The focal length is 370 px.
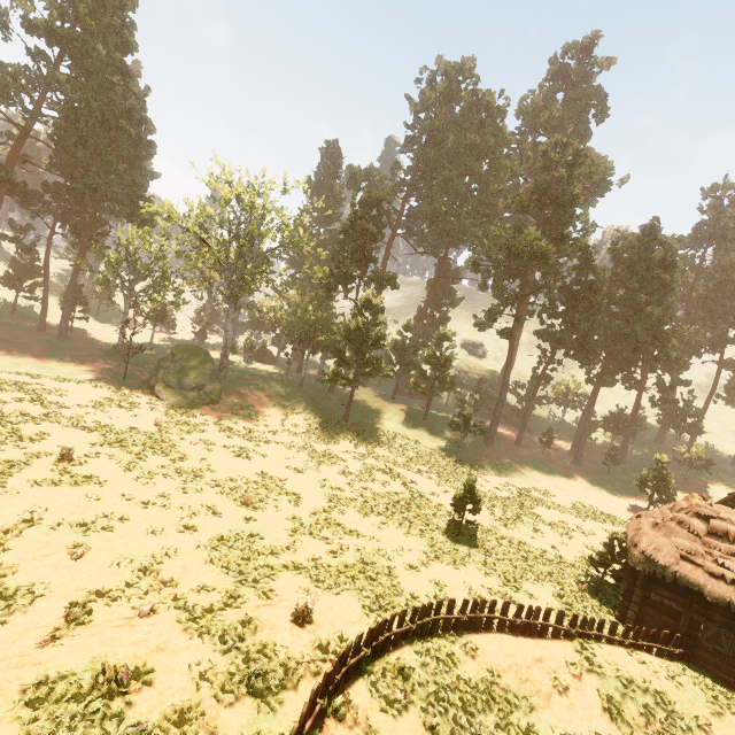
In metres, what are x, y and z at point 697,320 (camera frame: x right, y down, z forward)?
(48.99, -6.90, 54.53)

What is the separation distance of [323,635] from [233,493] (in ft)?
35.6

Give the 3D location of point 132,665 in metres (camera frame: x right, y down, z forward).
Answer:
(-5.13, 6.51, 8.02)

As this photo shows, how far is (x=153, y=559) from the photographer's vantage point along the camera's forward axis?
42.8ft

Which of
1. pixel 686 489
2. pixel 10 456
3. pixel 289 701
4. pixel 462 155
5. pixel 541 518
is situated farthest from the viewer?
pixel 462 155

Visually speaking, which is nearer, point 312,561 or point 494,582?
point 312,561

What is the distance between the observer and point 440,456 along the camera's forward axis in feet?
122

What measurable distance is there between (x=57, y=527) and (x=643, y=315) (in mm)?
52340

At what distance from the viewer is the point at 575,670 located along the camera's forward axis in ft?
45.0

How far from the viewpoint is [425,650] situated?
12406 millimetres

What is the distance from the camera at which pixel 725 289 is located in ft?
167

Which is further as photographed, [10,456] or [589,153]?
[589,153]

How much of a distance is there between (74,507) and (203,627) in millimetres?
9093

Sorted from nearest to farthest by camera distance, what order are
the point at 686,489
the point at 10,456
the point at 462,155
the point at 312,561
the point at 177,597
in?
the point at 177,597
the point at 312,561
the point at 10,456
the point at 686,489
the point at 462,155

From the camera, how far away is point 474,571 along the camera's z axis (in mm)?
18094

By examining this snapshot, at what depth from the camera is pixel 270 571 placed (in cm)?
1395

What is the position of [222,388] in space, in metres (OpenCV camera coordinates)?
(-15.27, 2.23, 38.62)

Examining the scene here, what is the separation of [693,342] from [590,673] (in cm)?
5153

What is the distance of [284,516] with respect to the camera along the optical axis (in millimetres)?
19031

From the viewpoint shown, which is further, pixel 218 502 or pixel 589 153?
pixel 589 153

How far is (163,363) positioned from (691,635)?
41004 mm

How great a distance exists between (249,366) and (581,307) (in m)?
42.0

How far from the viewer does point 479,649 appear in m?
13.3
